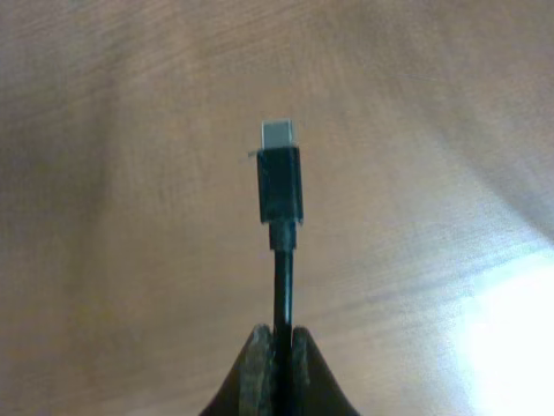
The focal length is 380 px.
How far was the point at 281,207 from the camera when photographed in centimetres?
9.3

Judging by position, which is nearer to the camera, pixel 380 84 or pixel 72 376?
pixel 380 84

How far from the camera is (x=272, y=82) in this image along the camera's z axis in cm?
19.6

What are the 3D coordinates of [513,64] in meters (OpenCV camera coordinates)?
(0.121, -0.074, 0.187)

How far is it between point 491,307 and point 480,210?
55 mm

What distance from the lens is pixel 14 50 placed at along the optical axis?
7.98 inches

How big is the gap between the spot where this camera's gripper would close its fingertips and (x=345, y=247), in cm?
11.5

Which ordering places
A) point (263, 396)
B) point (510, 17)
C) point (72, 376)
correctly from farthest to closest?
point (72, 376)
point (510, 17)
point (263, 396)

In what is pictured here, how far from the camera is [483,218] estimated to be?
197mm

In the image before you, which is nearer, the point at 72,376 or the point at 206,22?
the point at 206,22

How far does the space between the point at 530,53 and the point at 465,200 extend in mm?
81

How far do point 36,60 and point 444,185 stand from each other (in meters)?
0.229

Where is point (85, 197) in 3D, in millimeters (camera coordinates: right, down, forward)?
(-106, -6, 210)

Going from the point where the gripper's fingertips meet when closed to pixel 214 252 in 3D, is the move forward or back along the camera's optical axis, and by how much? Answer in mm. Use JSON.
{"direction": "forward", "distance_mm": 114}

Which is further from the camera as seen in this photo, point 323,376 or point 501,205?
point 501,205

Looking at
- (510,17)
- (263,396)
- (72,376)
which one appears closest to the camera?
(263,396)

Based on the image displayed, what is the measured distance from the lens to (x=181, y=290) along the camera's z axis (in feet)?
0.698

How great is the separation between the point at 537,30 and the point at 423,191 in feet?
0.323

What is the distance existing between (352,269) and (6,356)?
0.210m

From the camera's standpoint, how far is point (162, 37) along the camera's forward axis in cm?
19.7

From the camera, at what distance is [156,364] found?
21.9cm

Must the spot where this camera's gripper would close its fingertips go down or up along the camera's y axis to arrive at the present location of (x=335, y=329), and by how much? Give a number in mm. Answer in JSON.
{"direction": "down", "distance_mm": 34}

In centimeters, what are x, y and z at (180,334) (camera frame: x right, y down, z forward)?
(-5.5, 7.3, 21.6)

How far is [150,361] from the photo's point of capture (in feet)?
0.719

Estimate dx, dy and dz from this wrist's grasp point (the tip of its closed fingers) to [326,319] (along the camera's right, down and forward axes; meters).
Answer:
(0.025, 0.028, 0.115)

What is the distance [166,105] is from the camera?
20.1cm
